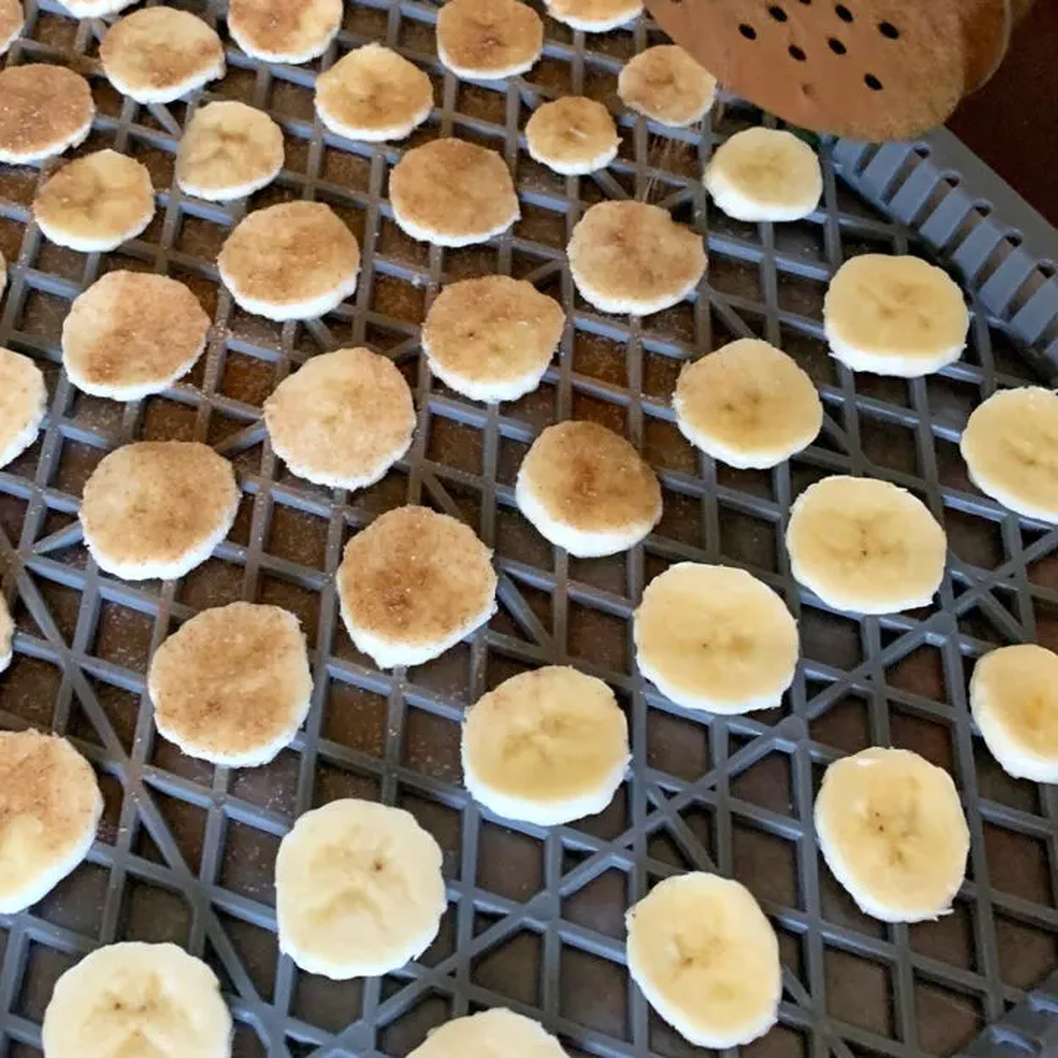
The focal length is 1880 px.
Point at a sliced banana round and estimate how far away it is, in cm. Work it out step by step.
Pixel: (892, 833)
Endpoints: (857, 754), (930, 917)
Size in the image = sqrt((930 - 857)^2 + (917 - 754)^2) = 179 px
True size ≈ 3.2 cm
Distance from the camera = focal length * true size / size in the image = 1880 * 3.2 / 179 = 33.6 cm
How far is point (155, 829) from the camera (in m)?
0.33
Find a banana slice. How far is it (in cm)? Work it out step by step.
Pixel: (357, 889)
Endpoints: (332, 977), (382, 805)
Size in the image = sqrt((382 - 332)^2 + (977 - 805)^2) = 179 px
True size ≈ 3.1 cm
Distance from the camera = focal length * true size / size in the image = 1880 * 3.1 / 179 = 32.6 cm
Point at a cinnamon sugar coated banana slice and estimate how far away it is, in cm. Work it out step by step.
Pixel: (415, 585)
Endpoints: (351, 638), (475, 535)
Size in the image = sqrt((475 - 351)^2 + (638 - 535)^2) = 161 px
True size ≈ 3.0 cm
Distance from the camera = focal length * true size / size in the image = 1880 * 3.0 / 161 = 35.0 cm
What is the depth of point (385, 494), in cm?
36.4
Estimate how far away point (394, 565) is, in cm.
34.9
